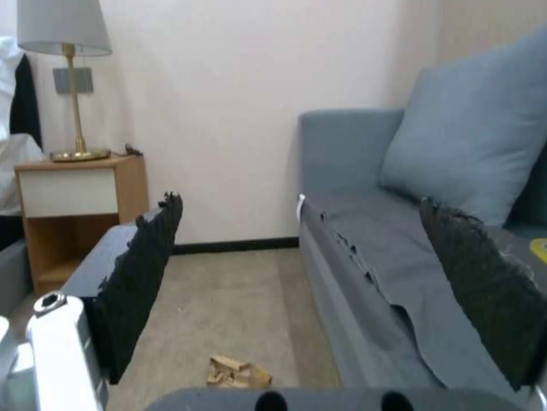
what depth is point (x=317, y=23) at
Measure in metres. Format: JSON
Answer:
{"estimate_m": 1.451}
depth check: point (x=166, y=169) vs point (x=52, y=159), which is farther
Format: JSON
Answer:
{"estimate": "point (x=166, y=169)"}
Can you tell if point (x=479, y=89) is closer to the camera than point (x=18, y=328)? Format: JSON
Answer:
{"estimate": true}
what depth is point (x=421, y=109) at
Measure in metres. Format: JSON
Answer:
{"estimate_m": 1.160}
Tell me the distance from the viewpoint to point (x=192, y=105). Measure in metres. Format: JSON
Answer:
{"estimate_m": 1.475}
